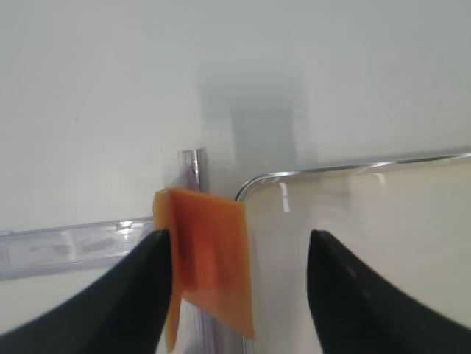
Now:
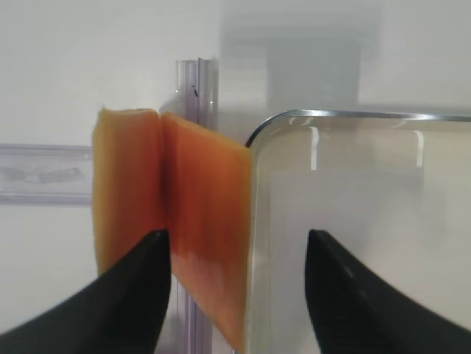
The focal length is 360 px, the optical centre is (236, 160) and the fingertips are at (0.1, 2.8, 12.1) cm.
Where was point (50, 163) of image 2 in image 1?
[91, 237]
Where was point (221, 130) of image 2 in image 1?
[214, 195]
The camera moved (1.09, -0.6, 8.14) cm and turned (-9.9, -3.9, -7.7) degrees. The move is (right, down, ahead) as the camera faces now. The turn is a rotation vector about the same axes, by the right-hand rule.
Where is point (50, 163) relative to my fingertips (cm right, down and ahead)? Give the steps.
In image 1: (91, 237)
Lens distortion: small
Without the rotation = (91, 237) rotated by (9.9, 3.9, 7.7) degrees = (116, 155)
Shift in x = 116 - 50 = 66 px
Pixels from centre = 116 - 236 = -120 px
Depth = (focal length · move right - pixels from centre · move ahead) / shift = (360 · 1.09 - (-120) · 8.14) / 66 = (392.4 - (-976.8)) / 66 = 1369.2 / 66 = 20.7 cm
Right of the camera = (x - centre x) · depth / focal length = (50 - 236) · 20.7 / 360 = -10.7 cm
Down from the camera = (y - centre y) · depth / focal length = (163 - 160) · 20.7 / 360 = 0.2 cm
From the fingertips = (right, down, depth) - fingertips = (-10.7, 0.2, 20.7) - (0.1, 2.8, 12.1) = (-10.8, -2.6, 8.6) cm
Would closing now pinch that exact spot? no
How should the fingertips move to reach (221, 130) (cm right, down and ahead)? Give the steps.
In image 1: (214, 195)
Lens distortion: small, but the shift is too small to rely on once the turn is undone
Depth by eye ≈ 20.4 cm
Right of the camera = (x - centre x) · depth / focal length = (221 - 236) · 20.4 / 360 = -0.8 cm
Down from the camera = (y - centre y) · depth / focal length = (130 - 160) · 20.4 / 360 = -1.7 cm
From the fingertips = (right, down, depth) - fingertips = (-0.8, -1.7, 20.4) - (0.1, 2.8, 12.1) = (-0.9, -4.5, 8.3) cm
Would closing now pinch that exact spot? no
